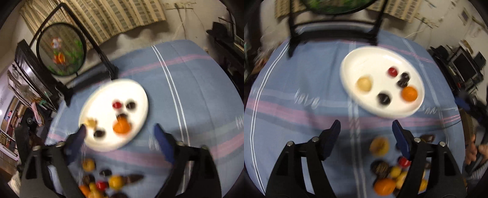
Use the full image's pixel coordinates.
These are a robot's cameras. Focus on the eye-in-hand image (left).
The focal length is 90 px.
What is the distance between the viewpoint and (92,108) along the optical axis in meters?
0.370

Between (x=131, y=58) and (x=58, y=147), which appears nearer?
(x=58, y=147)

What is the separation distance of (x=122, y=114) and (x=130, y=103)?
0.038m

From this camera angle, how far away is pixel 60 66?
0.385 metres

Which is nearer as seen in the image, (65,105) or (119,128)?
(119,128)

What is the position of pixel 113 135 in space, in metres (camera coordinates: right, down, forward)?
(-0.020, 0.104, 0.259)

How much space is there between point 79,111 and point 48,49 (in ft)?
1.167

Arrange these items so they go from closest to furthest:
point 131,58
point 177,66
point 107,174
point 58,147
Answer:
1. point 58,147
2. point 107,174
3. point 177,66
4. point 131,58

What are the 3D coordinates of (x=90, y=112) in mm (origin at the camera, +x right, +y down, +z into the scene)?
(-124, 53, 361)

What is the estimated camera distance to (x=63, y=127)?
409mm

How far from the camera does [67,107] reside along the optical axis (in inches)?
19.97

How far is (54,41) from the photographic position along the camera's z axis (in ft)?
0.907

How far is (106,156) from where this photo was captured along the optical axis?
231 mm

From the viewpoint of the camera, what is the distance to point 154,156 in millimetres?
176

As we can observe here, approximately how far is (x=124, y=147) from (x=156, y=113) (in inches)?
4.94

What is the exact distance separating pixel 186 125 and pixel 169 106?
73mm

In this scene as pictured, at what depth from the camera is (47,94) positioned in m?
1.364
